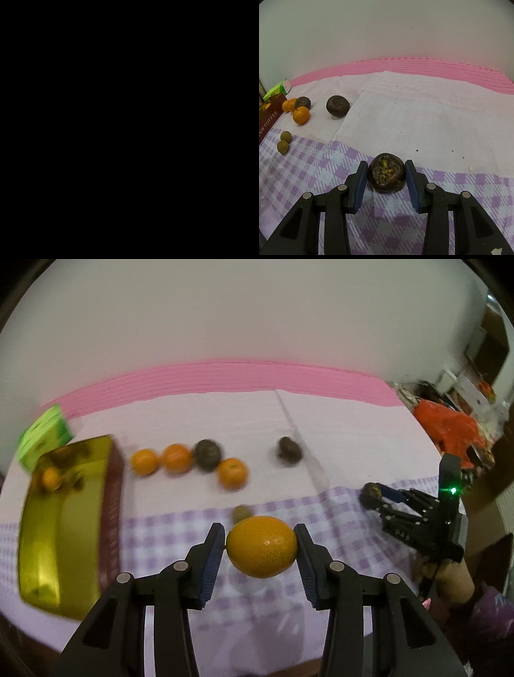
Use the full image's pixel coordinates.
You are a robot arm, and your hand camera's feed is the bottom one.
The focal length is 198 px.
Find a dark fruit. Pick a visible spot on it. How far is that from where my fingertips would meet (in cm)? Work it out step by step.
Where the fingertips would meet: at (257, 528), depth: about 13.1 cm
Dark fruit: at (208, 454), depth: about 24.6 cm
Forward = object depth - fingertip depth = 24.6 - 13.1 = 11.5 cm
Right of the fingertips: about -6.3 cm
Down from the fingertips: about -6.3 cm
Distance = sqrt(forward^2 + right^2 + down^2) = sqrt(11.5^2 + (-6.3)^2 + (-6.3)^2) = 14.5 cm
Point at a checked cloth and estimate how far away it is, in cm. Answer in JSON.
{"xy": [161, 542], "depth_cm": 19.7}
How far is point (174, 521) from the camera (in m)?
0.214
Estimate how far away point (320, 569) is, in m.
0.073
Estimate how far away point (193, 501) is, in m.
0.233
